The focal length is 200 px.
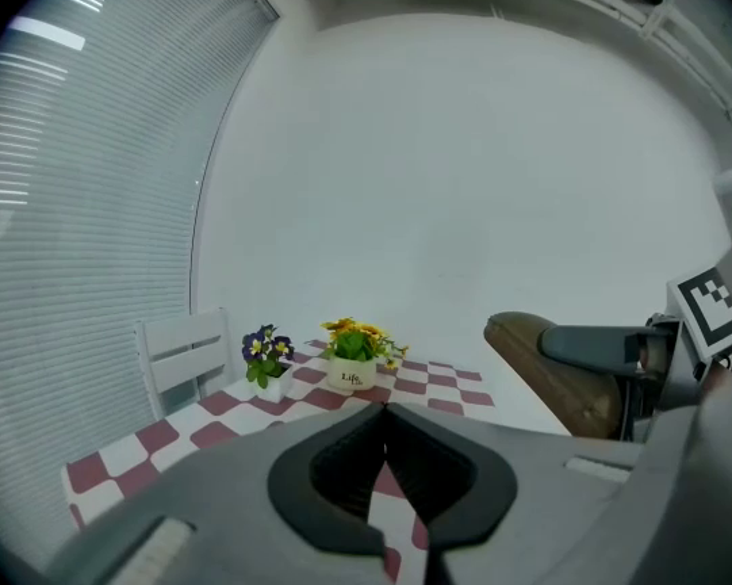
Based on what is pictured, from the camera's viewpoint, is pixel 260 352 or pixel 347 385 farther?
pixel 347 385

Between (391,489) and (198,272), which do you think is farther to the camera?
(198,272)

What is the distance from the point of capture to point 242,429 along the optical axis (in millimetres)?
219

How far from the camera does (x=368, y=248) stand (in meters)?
0.639

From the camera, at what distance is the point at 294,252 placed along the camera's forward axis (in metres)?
0.702

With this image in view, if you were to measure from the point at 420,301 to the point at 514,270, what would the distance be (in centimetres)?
30.8

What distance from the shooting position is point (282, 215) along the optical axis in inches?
27.68

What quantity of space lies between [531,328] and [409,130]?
0.699m

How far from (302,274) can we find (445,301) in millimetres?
485

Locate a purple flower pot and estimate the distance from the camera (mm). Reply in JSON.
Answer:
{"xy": [267, 355], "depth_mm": 280}

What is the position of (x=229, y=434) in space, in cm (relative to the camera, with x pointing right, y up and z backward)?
(-18.2, -17.9, -20.6)

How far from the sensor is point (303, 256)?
0.695 metres

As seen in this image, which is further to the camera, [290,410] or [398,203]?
[398,203]

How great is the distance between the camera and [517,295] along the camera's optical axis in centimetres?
52.5

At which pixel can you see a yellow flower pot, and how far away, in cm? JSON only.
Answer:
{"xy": [353, 355], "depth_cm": 37.6}

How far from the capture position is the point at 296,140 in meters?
0.675

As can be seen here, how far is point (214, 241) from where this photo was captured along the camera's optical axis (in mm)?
621

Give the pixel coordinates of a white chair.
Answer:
[184,350]

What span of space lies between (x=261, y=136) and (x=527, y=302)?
1.129 metres

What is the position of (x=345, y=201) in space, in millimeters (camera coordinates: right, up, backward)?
(-69, 300, -645)
